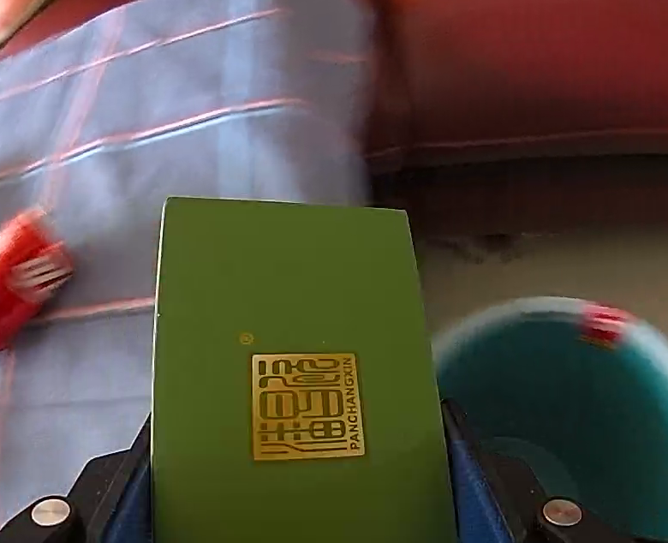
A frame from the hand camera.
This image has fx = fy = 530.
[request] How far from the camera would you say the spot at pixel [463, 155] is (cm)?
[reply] 56 centimeters
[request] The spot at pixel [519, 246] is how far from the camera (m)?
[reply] 0.85 meters
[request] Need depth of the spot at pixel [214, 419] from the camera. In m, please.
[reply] 0.10 meters
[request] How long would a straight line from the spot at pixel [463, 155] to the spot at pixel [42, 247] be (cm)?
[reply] 44 centimeters
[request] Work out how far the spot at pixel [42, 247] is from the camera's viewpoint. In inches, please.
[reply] 12 inches
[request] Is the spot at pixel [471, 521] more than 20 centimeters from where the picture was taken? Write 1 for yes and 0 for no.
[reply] 0
